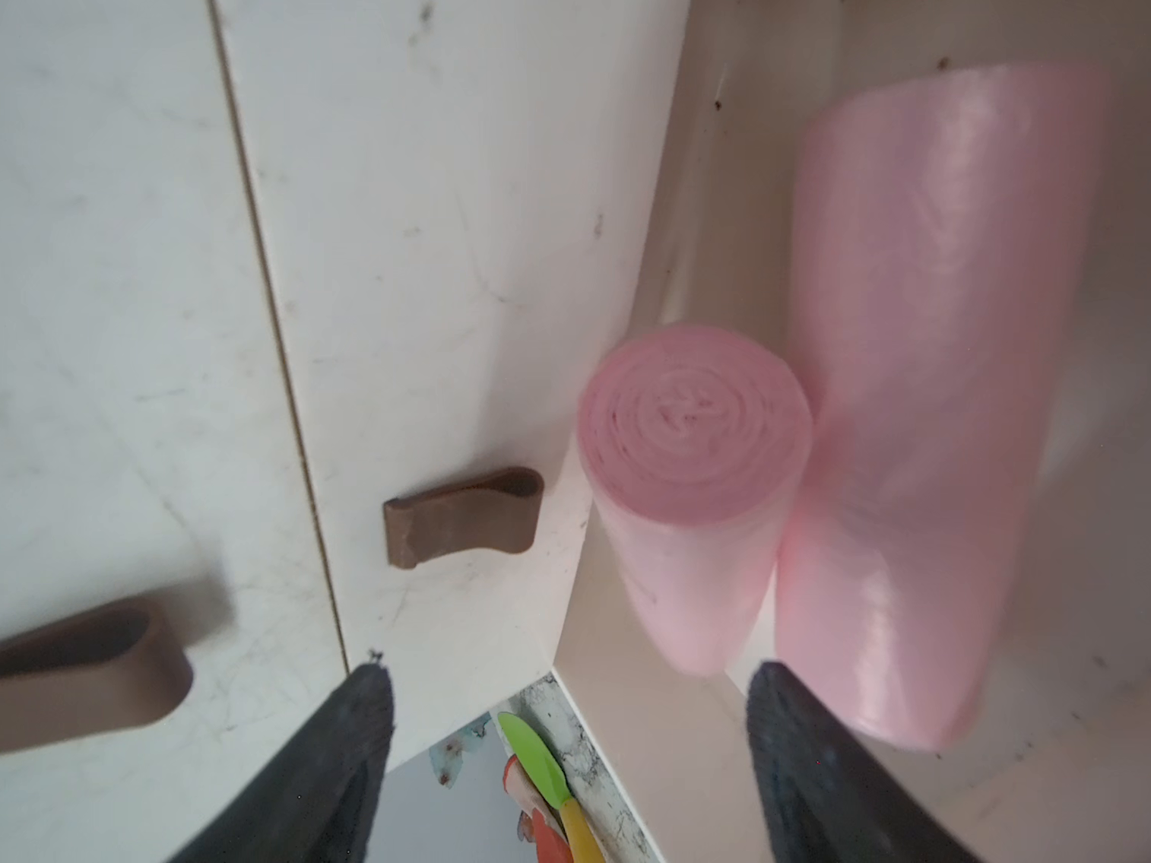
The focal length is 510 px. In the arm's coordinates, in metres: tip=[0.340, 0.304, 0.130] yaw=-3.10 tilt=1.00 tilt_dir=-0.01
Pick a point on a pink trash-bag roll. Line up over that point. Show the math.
Pink trash-bag roll: pixel (949, 170)
Where the gripper would land: (788, 558)
Gap right in the image ≈ 0.010 m
Gap up in the image ≈ 0.084 m
Image right, in the arm's axes = (cos(yaw), sin(yaw)) = (cos(-3.10), sin(-3.10)) = (-0.999, -0.042)
Image up, in the arm's axes = (-sin(yaw), cos(yaw)) = (0.042, -0.999)
Move = gap right × image right + gap up × image up = 0.010 × (-0.999, -0.042) + 0.084 × (0.042, -0.999) = (-0.006, -0.084) m
New position = tip + move = (0.340, 0.304) + (-0.006, -0.084) = (0.334, 0.220) m
Length of the move = √((-0.006)² + (-0.084)²) = 0.084 m
Lined up before the move (within 0.02 m)? 0.084 ≥ 0.02, so no
